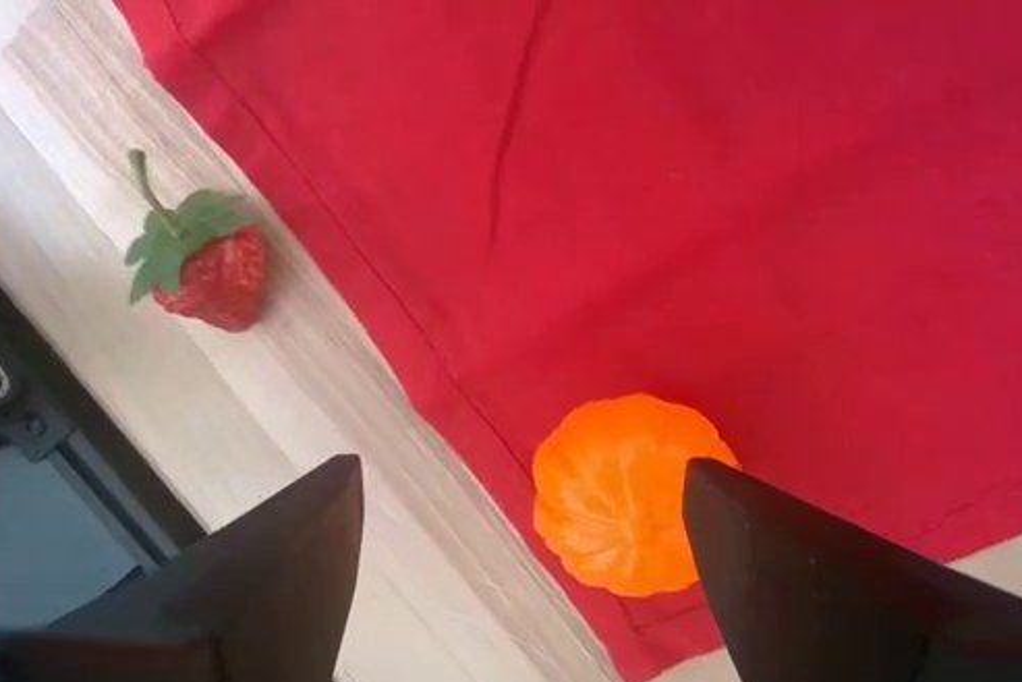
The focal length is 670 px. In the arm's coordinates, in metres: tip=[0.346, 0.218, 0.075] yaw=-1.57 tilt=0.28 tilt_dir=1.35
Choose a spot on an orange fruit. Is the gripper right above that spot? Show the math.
Orange fruit: pixel (627, 494)
Spot straight below the gripper: (594, 355)
Gap right in the image ≈ 0.012 m
Gap up in the image ≈ -0.023 m
Image right, in the arm's axes = (cos(yaw), sin(yaw)) = (cos(-1.57), sin(-1.57)) = (0.001, -1.000)
Image up, in the arm's axes = (-sin(yaw), cos(yaw)) = (1.000, 0.001)
Move = gap right × image right + gap up × image up = 0.012 × (0.001, -1.000) + (-0.023) × (1.000, 0.001) = (-0.023, -0.012) m
New position = tip + move = (0.346, 0.218) + (-0.023, -0.012) = (0.323, 0.206) m
Length of the move = √((-0.023)² + (-0.012)²) = 0.026 m
Lined up (within 0.02 m)? 0.026 ≥ 0.02, so no
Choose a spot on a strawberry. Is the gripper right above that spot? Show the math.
Strawberry: pixel (210, 272)
Spot straight below the gripper: (594, 355)
Gap right in the image ≈ -0.098 m
Gap up in the image ≈ 0.022 m
Image right, in the arm's axes = (cos(yaw), sin(yaw)) = (cos(-1.57), sin(-1.57)) = (0.001, -1.000)
Image up, in the arm's axes = (-sin(yaw), cos(yaw)) = (1.000, 0.001)
Move = gap right × image right + gap up × image up = -0.098 × (0.001, -1.000) + 0.022 × (1.000, 0.001) = (0.022, 0.098) m
New position = tip + move = (0.346, 0.218) + (0.022, 0.098) = (0.368, 0.316) m
Length of the move = √(0.022² + 0.098²) = 0.100 m
Lined up (within 0.02 m)? 0.100 ≥ 0.02, so no
